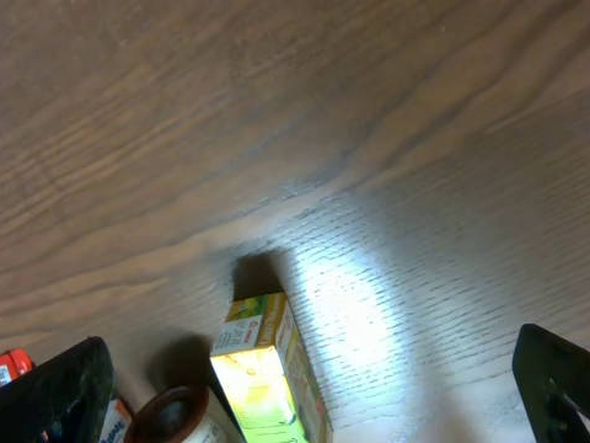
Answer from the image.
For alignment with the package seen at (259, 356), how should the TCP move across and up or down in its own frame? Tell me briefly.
You'd move 2.4 cm left and 8.5 cm down.

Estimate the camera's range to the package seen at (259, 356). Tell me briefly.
Its depth is about 21.5 cm.

